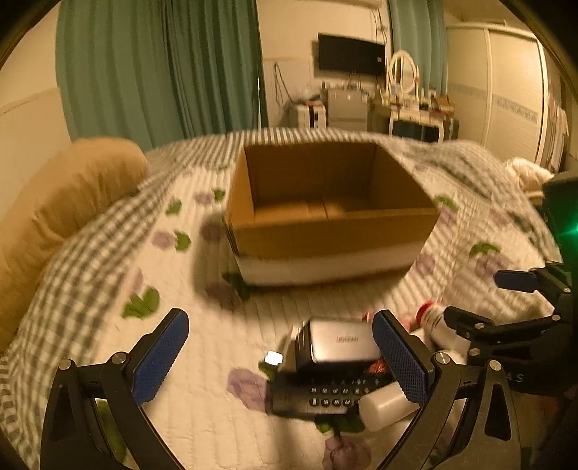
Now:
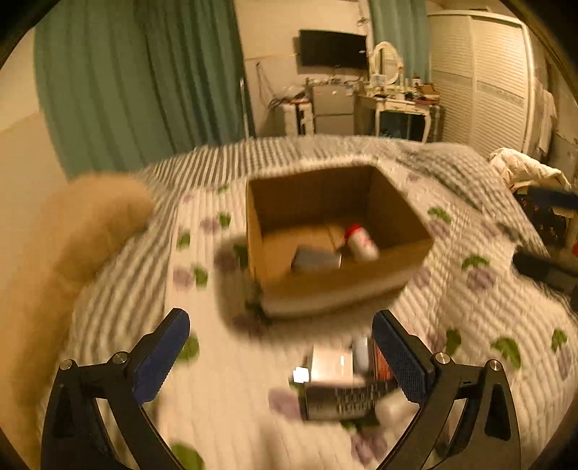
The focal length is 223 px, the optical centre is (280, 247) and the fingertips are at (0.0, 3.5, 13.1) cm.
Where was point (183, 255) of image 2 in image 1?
[170, 221]
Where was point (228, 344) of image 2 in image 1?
[194, 310]
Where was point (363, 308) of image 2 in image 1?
[357, 288]
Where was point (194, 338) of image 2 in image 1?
[156, 296]
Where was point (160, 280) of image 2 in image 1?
[139, 237]
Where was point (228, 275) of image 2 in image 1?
[212, 243]
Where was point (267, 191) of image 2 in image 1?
[263, 160]
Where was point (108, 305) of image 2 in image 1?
[82, 253]
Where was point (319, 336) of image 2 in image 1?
[302, 315]
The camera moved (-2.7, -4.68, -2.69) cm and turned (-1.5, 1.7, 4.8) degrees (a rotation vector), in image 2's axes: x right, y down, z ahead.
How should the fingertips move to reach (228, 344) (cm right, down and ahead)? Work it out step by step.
In image 1: (194, 310)
Lens distortion: small
With the camera's turn undone = (194, 310) rotated by (1.5, -1.7, -4.8) degrees = (192, 312)
Shift in x = 192 - 228 = -36 px
Pixels from centre = 192 - 280 = -88 px
Depth = (focal length * move right - pixels from centre * move ahead) / shift = (223 * (-2.7) - (-88) * (-2.69)) / (-36) = (-602.1 - 236.72) / (-36) = -838.82 / (-36) = 23.3 cm
Right of the camera ≈ -6.0 cm
Down from the camera ≈ 11.1 cm
From the fingertips = (right, down, depth) - fingertips = (-6.0, 11.1, 23.3) - (0.0, 3.5, 13.1) = (-6.0, 7.6, 10.2) cm
Is that point where the fingertips would close? no
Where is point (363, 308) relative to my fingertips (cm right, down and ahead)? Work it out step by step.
In image 1: (357, 288)
Lens distortion: too large to triangulate
Estimated depth ≈ 29.2 cm
Right of the camera ≈ 11.9 cm
Down from the camera ≈ 8.8 cm
From the fingertips = (right, down, depth) - fingertips = (11.9, 8.8, 29.2) - (0.0, 3.5, 13.1) = (11.9, 5.3, 16.1) cm
Is that point where the fingertips would close? no
